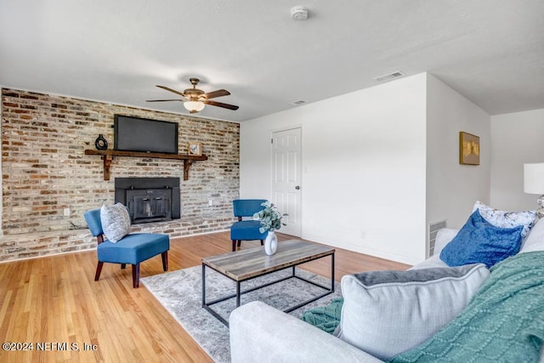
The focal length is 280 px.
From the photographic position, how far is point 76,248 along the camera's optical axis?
4184 mm

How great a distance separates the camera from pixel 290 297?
259 centimetres

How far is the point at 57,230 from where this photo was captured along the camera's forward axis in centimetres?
431

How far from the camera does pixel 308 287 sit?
2.82m

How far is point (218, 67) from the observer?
3291 millimetres

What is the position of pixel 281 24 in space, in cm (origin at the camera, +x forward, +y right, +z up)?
(237, 8, 131)

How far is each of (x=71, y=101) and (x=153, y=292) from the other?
11.6 feet

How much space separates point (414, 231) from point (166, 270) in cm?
311

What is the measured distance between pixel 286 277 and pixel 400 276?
7.62ft

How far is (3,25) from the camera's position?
94.0 inches

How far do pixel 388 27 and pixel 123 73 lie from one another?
2996 mm

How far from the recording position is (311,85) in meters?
3.95

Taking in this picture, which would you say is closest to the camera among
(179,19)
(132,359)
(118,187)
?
(132,359)

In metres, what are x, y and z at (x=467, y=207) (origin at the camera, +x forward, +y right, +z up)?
(4.55, 3.13, -0.41)

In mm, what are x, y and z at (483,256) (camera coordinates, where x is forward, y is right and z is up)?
(1704, 1270, -450)

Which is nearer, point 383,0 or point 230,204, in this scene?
point 383,0

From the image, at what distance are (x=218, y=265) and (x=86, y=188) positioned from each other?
3574 mm

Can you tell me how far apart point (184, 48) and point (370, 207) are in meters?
3.11

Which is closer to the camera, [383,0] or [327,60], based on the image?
[383,0]

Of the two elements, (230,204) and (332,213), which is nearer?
(332,213)

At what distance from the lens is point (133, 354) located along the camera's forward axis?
1.81 m

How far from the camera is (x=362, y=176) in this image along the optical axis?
4.18 meters

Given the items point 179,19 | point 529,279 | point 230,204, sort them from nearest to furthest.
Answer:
point 529,279, point 179,19, point 230,204
